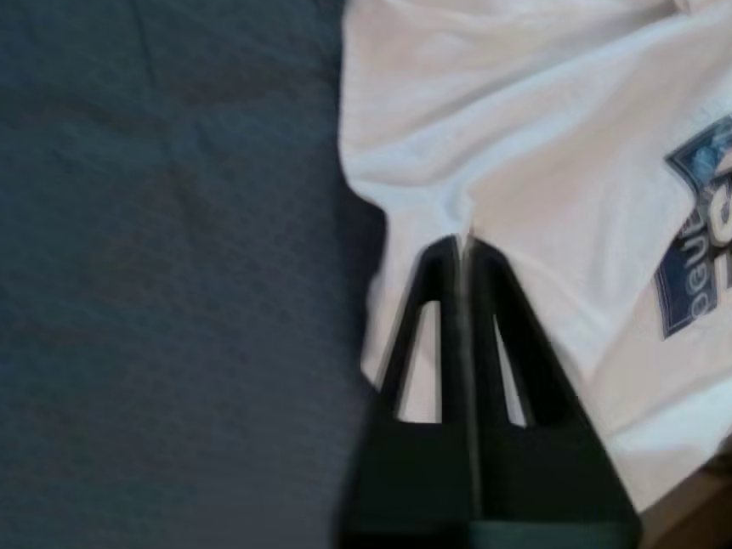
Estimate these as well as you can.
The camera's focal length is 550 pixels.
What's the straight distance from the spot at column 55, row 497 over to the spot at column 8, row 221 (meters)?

0.102 m.

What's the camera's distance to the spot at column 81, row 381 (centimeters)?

21.4 cm.

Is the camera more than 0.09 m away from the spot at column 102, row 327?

Yep.

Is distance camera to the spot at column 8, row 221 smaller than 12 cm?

Nope.

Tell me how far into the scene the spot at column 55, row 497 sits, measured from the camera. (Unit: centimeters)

21.4 cm.

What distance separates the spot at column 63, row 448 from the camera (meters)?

0.213 m.

